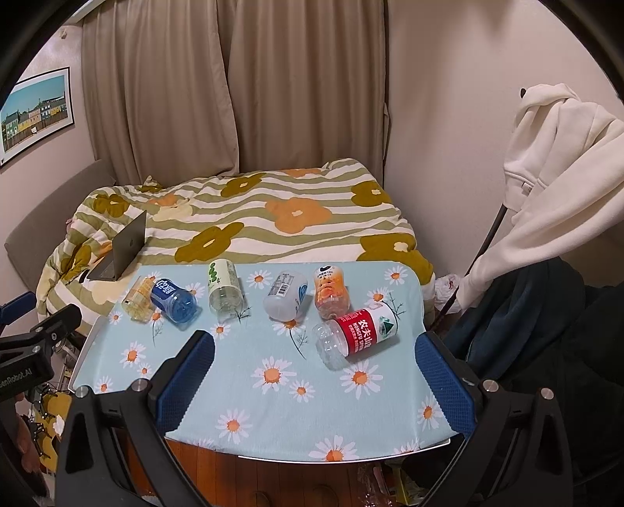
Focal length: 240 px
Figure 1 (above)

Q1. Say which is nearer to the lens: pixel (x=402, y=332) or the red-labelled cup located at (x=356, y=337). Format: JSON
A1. {"result": "red-labelled cup located at (x=356, y=337)"}

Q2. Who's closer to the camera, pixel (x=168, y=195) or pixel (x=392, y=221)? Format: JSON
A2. {"result": "pixel (x=392, y=221)"}

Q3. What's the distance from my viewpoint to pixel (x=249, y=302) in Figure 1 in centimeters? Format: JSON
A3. {"result_cm": 45.5}

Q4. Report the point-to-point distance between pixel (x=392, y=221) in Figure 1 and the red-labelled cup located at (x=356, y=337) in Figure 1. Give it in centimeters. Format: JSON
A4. {"result_cm": 70.2}

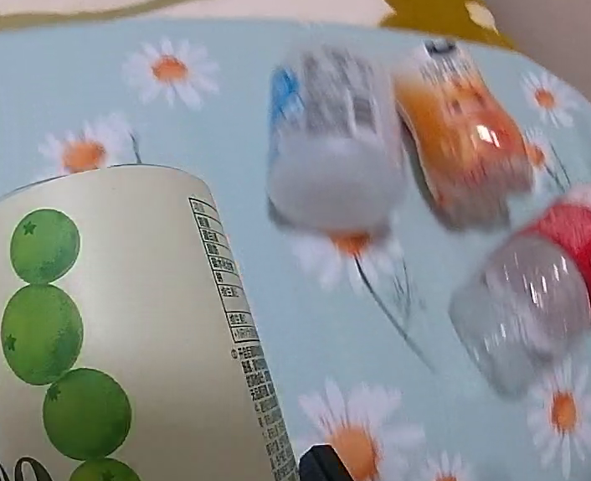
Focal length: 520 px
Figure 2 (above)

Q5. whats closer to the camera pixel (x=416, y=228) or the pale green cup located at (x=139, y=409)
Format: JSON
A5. {"result": "pale green cup located at (x=139, y=409)"}

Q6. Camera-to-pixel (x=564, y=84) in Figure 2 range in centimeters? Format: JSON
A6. {"result_cm": 38.2}

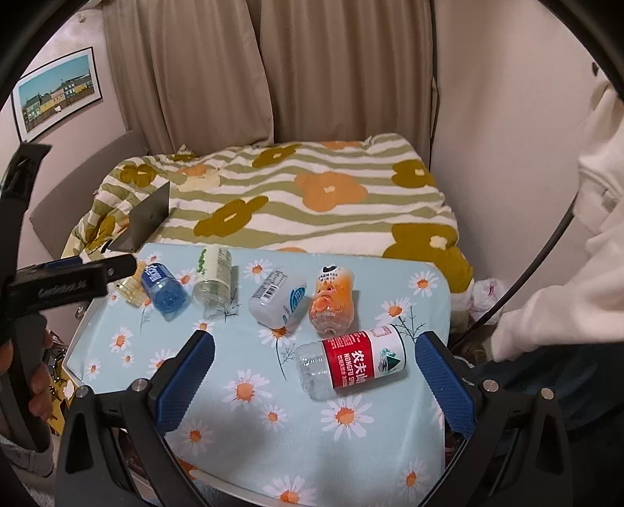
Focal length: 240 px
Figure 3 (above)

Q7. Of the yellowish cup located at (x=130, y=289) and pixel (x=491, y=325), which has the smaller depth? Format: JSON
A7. {"result": "yellowish cup located at (x=130, y=289)"}

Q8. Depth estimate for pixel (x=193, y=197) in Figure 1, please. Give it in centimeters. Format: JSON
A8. {"result_cm": 124.8}

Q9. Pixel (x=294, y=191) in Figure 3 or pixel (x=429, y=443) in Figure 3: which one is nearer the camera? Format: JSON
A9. {"result": "pixel (x=429, y=443) in Figure 3"}

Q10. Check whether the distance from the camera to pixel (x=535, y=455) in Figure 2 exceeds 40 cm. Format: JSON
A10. {"result": false}

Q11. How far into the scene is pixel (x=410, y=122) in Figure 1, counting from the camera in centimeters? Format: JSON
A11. {"result_cm": 102.9}

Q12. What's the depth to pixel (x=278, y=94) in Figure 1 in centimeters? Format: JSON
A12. {"result_cm": 123.1}

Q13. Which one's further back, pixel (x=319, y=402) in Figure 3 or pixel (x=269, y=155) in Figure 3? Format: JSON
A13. {"result": "pixel (x=269, y=155) in Figure 3"}

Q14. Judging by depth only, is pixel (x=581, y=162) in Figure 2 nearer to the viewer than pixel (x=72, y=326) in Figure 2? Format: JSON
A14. {"result": false}

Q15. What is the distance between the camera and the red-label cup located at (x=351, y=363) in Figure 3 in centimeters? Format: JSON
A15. {"result_cm": 24.6}

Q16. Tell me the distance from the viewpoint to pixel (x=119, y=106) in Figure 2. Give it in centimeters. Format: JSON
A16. {"result_cm": 25.5}

